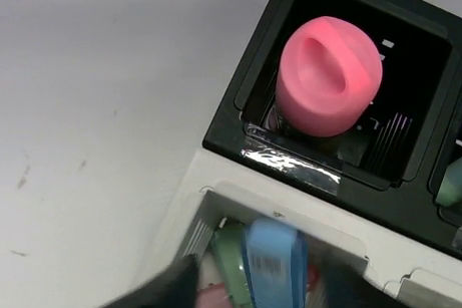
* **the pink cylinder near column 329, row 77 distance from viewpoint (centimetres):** 15.1
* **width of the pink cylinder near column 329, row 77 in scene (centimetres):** 3.9
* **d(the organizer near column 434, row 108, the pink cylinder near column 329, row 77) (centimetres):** 5.7
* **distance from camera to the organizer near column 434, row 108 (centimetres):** 17.6
